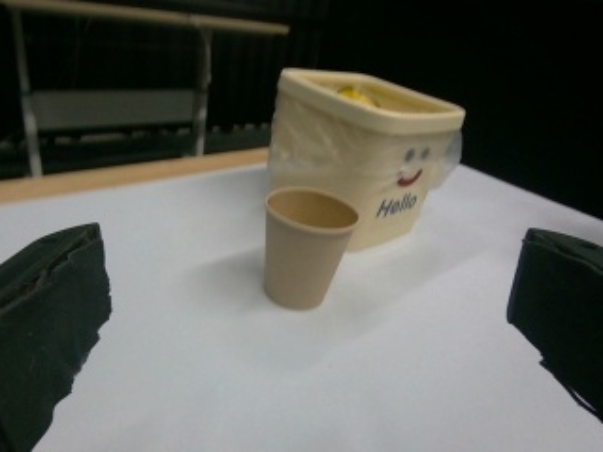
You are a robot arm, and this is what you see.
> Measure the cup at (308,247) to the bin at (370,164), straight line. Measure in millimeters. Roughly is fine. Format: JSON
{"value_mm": 123}
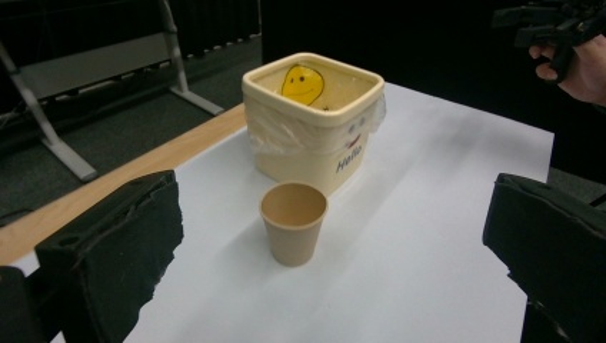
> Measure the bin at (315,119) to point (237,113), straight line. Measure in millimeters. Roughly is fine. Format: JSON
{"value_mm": 362}
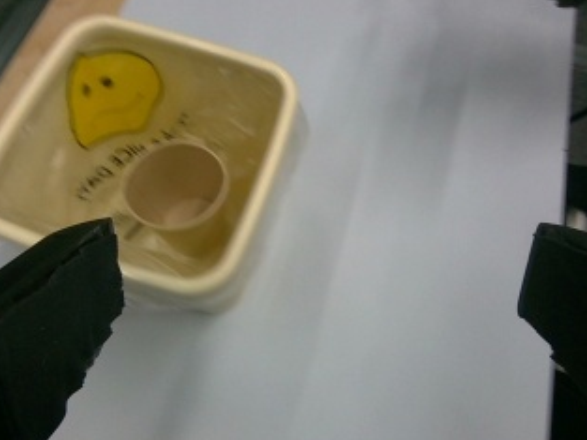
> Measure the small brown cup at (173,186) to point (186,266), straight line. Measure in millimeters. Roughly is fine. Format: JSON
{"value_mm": 70}
